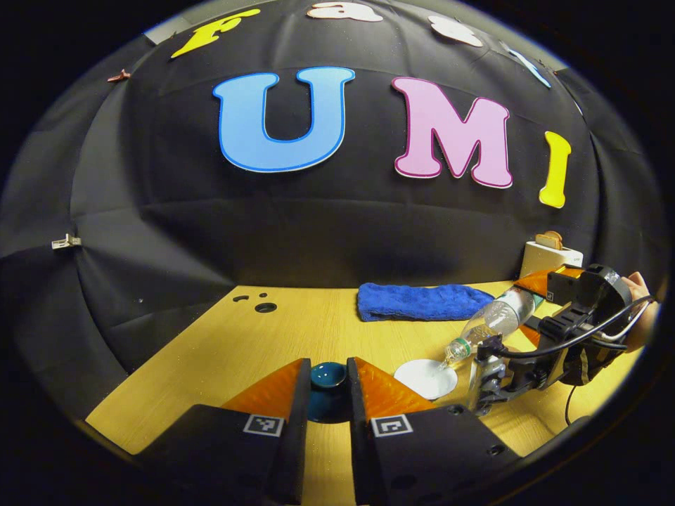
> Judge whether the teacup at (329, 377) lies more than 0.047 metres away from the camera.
Yep
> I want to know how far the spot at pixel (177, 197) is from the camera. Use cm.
Approximately 45.9 centimetres
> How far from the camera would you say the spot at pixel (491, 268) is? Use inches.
Approximately 22.7 inches
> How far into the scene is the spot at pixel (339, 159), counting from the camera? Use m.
Approximately 0.450 metres
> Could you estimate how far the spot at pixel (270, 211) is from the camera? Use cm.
Approximately 50.3 centimetres
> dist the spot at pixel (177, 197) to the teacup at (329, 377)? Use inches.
Approximately 22.9 inches
